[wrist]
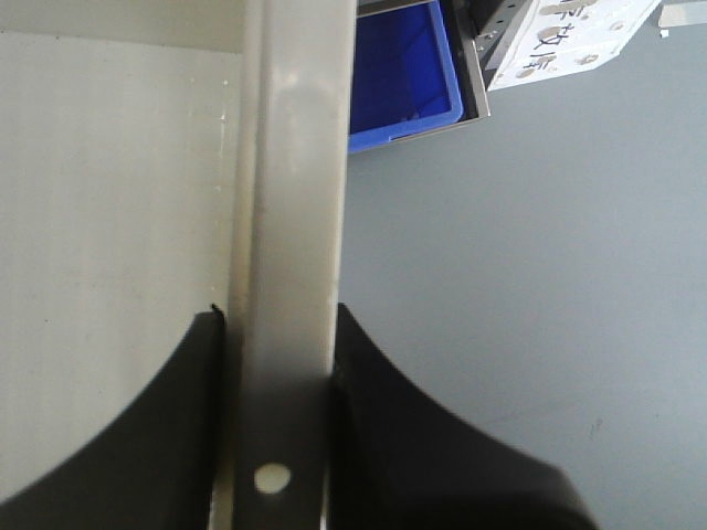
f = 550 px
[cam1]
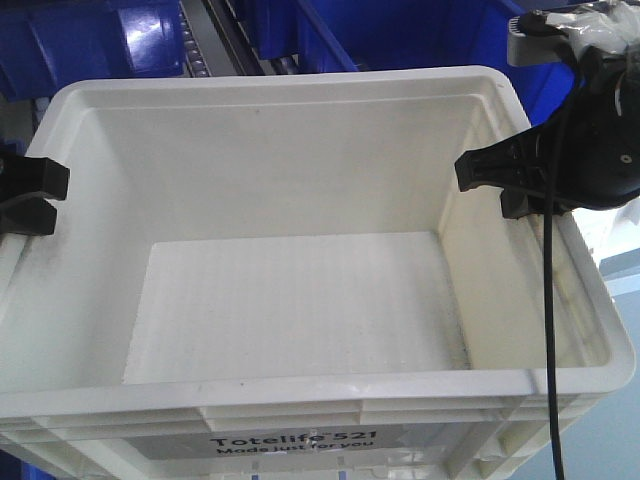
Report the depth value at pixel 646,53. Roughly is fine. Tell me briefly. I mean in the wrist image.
1141 millimetres from the camera.
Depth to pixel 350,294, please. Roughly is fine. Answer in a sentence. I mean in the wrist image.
I'd say 1101 millimetres.
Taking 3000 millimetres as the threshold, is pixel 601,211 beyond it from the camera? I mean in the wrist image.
No
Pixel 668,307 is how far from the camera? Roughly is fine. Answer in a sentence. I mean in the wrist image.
It's roughly 1158 millimetres from the lens.
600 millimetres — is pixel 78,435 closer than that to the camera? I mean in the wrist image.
Yes
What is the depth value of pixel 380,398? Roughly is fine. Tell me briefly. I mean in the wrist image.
Roughly 81 millimetres.
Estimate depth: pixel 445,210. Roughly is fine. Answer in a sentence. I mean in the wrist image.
I'd estimate 1138 millimetres.
